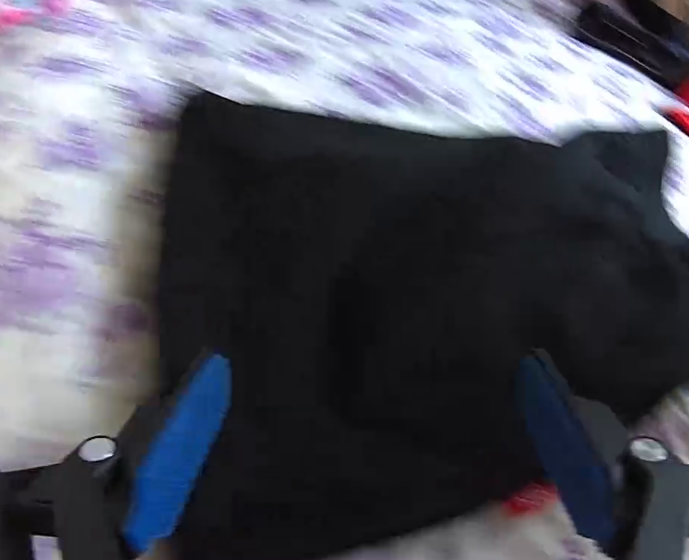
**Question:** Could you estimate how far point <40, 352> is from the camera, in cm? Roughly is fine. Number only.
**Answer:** 14

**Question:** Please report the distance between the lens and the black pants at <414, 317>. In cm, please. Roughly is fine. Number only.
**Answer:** 18

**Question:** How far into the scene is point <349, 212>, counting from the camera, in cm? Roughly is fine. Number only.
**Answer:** 21

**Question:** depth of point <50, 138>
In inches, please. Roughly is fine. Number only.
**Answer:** 8

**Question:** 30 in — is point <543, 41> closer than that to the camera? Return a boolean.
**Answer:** True

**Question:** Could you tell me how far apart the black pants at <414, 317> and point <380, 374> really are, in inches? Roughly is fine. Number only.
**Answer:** 1

